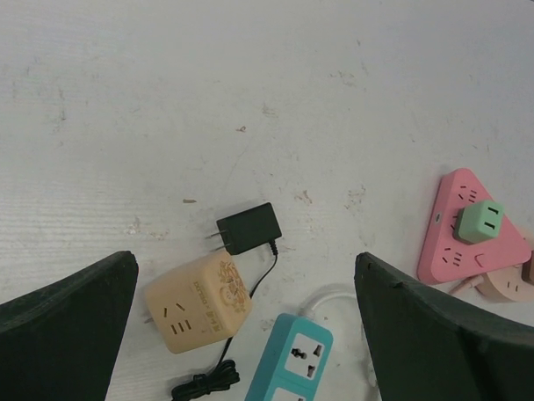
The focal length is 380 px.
Given the gripper's current pointing direction, how far ahead of the fingertips is the tan plug at column 198, row 301? Answer: About 4.2 centimetres.
How far are the pincers' tips from the black adapter at column 249, row 229? Answer: About 19.4 centimetres.
What distance is the green plug at column 479, row 217 from the robot's fingertips? Answer: About 35.1 centimetres.
The tan plug at column 198, row 301, left of the hand or right of it? Answer: Left.
